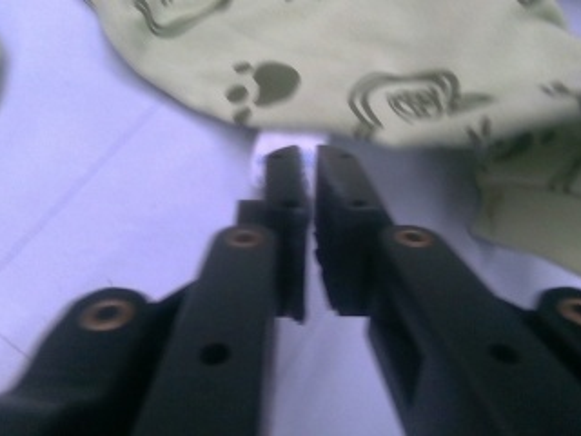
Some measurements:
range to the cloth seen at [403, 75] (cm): 13.0
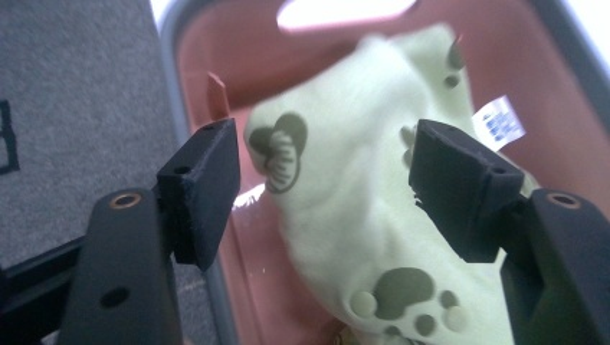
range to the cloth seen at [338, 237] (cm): 10.7
